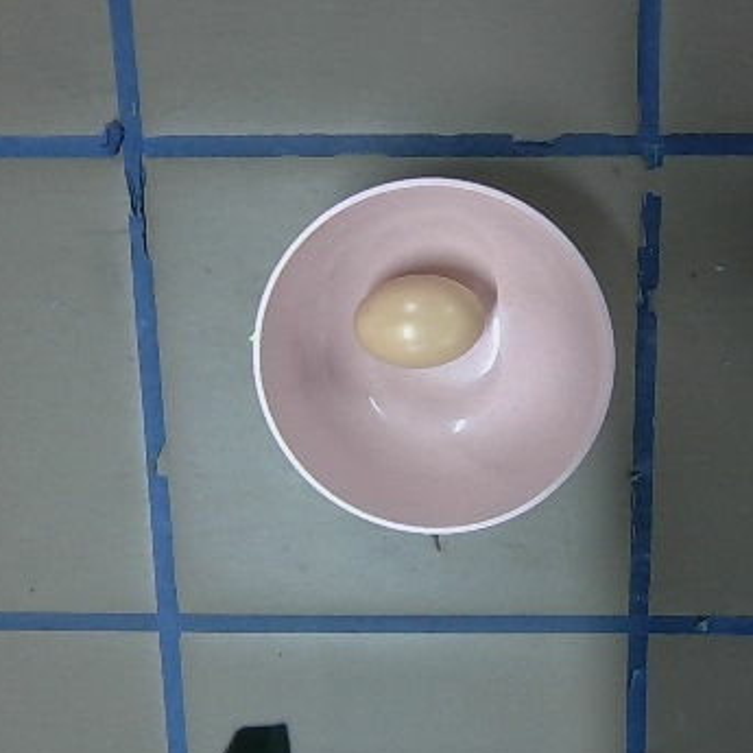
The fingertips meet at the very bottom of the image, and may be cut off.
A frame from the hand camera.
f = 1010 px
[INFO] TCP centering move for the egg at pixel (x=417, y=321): Left by 5.7 centimeters and up by 5.3 centimeters
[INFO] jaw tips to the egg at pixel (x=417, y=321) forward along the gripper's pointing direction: 29.2 centimeters
